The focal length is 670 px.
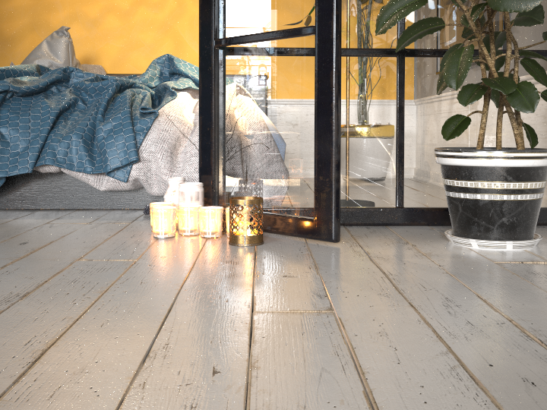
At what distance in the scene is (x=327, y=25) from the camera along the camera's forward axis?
198 cm

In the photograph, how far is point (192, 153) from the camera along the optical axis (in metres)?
2.79

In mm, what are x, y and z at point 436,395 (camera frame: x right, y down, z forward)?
(211, 246, 890)

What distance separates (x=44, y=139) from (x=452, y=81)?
1746mm

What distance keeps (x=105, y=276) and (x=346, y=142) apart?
1134 millimetres

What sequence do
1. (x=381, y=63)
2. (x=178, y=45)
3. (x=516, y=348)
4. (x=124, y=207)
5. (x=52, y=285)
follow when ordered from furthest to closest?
(x=178, y=45) > (x=124, y=207) > (x=381, y=63) > (x=52, y=285) > (x=516, y=348)

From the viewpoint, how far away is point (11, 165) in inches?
109

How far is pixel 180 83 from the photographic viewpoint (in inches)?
122

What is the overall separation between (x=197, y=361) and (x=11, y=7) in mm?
4657

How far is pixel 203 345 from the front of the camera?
1102 millimetres

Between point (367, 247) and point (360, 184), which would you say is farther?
point (360, 184)

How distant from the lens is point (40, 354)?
1058 mm

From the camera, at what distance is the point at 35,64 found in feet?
11.1

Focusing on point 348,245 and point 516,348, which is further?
point 348,245

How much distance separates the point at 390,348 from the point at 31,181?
2.26 m

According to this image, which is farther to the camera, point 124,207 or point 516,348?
point 124,207

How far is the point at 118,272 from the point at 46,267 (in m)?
0.20

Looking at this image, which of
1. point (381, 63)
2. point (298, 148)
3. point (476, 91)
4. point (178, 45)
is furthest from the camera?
point (178, 45)

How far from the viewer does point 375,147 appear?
2.45 meters

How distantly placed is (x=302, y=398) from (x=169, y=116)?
2140 millimetres

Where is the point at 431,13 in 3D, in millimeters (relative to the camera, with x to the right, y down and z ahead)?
(580, -702, 2401)

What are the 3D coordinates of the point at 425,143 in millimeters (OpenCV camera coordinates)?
(561, -228, 2453)

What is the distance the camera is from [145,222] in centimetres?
258
